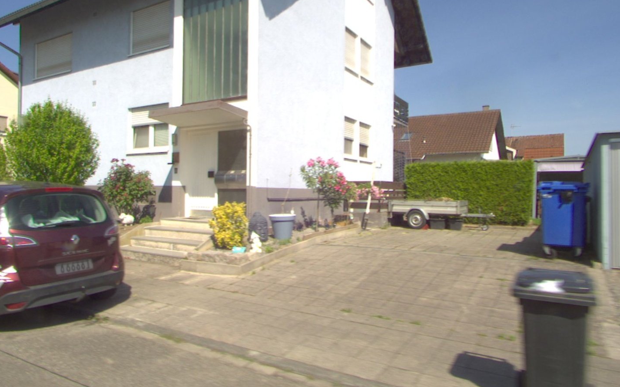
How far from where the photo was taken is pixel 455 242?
987 centimetres

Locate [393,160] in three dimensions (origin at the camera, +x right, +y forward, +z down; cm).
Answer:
(339, 1762, -132)

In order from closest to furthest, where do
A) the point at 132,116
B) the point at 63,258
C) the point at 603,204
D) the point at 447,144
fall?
1. the point at 63,258
2. the point at 603,204
3. the point at 132,116
4. the point at 447,144

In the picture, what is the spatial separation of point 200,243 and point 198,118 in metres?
2.84

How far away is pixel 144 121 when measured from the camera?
1215cm

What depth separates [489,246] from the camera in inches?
370

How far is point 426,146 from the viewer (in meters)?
29.2

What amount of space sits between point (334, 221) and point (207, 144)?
14.5 ft

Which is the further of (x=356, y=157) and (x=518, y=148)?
(x=518, y=148)

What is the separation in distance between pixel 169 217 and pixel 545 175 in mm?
16155

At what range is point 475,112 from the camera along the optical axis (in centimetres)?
3223

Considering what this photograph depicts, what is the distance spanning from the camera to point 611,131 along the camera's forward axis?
672 cm

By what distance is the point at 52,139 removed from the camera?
9.28m

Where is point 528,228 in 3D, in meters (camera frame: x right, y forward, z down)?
(6.35, 12.89, 0.97)

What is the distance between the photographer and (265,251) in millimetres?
8046

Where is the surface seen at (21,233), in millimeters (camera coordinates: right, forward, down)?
(-3106, 4420, 412)

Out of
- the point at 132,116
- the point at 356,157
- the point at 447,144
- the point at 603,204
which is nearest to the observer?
the point at 603,204

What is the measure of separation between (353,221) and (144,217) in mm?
6219

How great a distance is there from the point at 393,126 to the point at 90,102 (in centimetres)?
1120

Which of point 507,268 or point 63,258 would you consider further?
point 507,268

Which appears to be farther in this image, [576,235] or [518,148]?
[518,148]

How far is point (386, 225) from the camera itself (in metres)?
12.8

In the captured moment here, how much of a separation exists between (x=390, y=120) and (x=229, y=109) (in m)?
9.61
